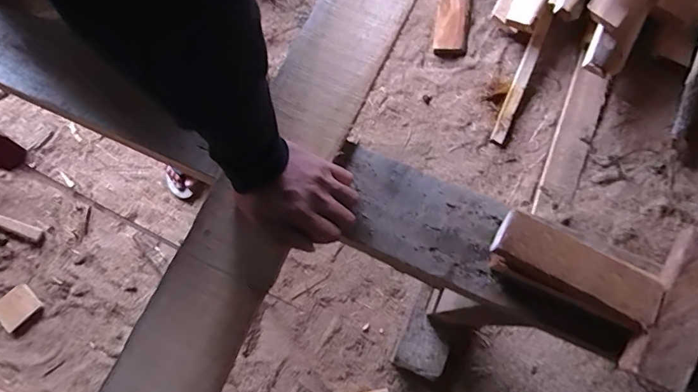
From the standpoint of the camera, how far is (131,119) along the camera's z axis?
51.1 cm

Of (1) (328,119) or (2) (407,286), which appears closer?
(1) (328,119)

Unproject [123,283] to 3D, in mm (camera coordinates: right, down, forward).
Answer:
(-631, 245, 1176)

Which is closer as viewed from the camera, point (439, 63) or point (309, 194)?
point (309, 194)

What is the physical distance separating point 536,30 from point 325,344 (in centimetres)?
108.0

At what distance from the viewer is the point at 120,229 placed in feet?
3.959

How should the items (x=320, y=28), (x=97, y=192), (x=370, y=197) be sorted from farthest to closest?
(x=97, y=192), (x=320, y=28), (x=370, y=197)

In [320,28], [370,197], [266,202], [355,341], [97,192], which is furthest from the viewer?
[97,192]

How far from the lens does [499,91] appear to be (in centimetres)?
127.9

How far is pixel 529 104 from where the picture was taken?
127.2 centimetres

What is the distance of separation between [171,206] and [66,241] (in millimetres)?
315

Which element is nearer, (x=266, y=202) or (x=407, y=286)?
(x=266, y=202)

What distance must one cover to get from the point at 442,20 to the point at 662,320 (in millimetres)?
1180

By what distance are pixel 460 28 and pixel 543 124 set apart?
0.389m

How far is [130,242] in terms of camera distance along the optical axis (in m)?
1.201

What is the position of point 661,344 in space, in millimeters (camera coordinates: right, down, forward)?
(259, 123, 354)

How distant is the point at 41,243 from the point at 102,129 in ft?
3.023

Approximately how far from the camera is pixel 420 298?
1.102 m

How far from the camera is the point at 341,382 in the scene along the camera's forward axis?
3.587 ft

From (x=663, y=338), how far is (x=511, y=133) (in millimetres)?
971

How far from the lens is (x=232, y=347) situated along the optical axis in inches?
16.43

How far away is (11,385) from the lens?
1.079m

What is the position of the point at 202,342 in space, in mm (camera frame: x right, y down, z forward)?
(-147, 147, 422)
